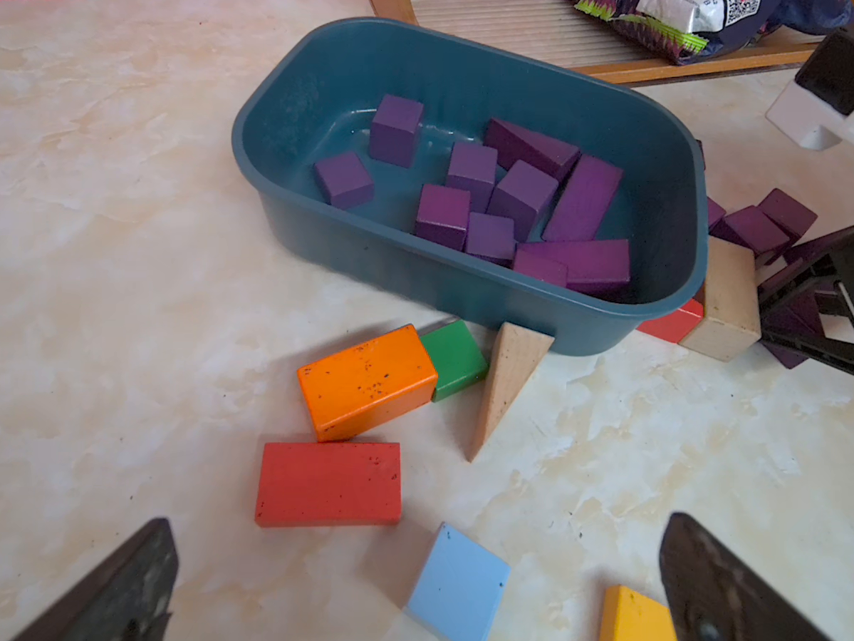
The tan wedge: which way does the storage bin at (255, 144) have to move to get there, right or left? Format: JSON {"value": "right"}
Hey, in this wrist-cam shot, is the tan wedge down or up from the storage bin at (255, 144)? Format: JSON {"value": "down"}
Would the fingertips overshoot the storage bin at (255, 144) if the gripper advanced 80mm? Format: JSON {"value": false}
